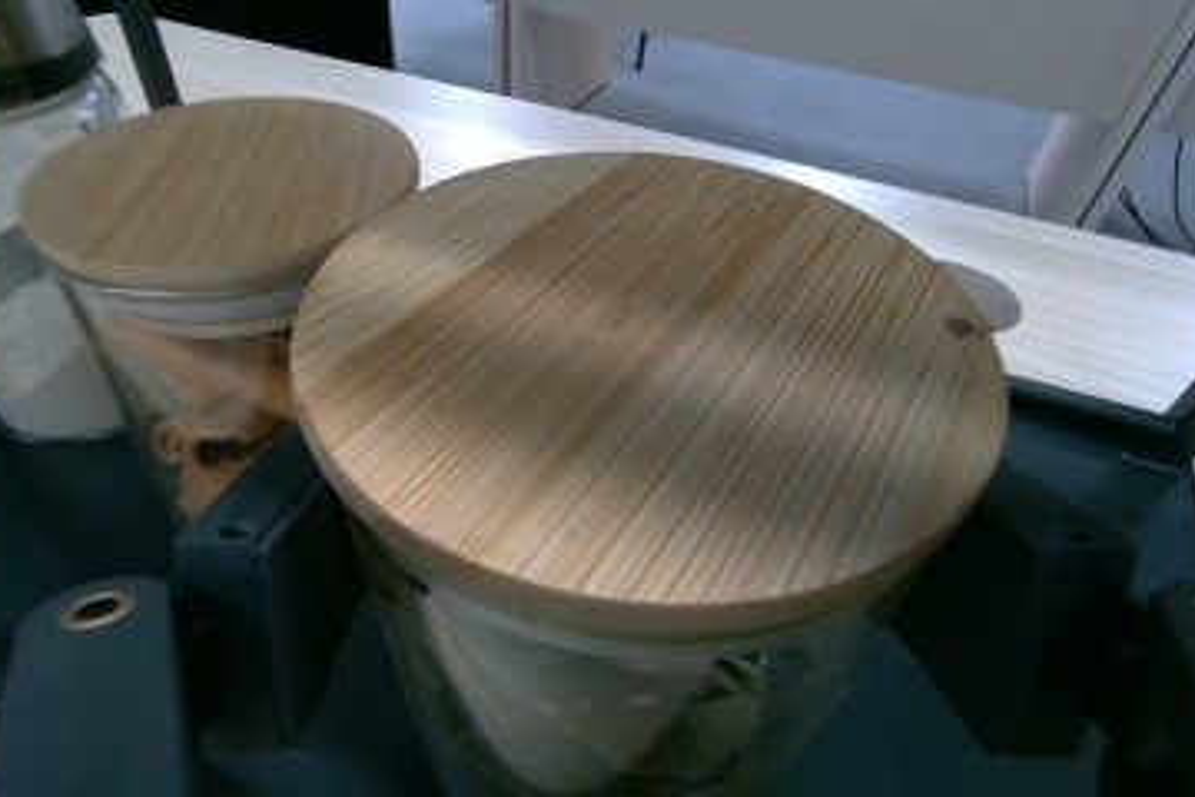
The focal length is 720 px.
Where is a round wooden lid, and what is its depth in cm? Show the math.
Pixel: (648, 383)
Endpoints: (297, 396), (1004, 396)
Apparent size = 1004 - 297 = 707 px
Physical size: about 7.2 cm
Depth = focal length * physical size / apparent size = 720 * 7.2 / 707 = 7.3 cm
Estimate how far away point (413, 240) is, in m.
0.092
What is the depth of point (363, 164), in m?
0.172
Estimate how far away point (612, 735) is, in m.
0.071
